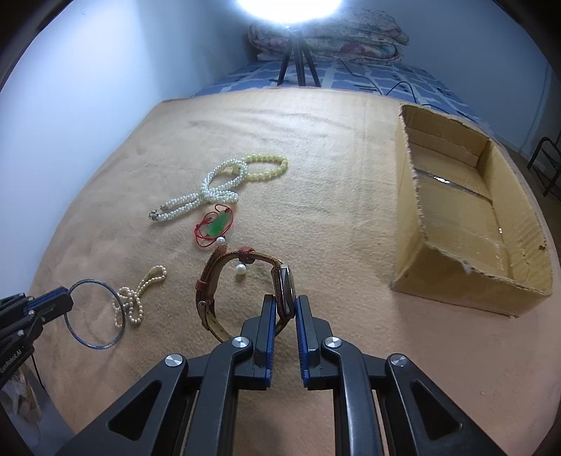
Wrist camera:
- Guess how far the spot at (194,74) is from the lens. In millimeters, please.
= 547
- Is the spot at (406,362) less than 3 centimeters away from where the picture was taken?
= Nope.
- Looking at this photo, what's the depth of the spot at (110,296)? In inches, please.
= 7.1
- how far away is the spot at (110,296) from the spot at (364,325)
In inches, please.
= 10.0
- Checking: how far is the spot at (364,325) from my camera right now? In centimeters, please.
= 14.5
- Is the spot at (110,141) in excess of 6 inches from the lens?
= Yep.
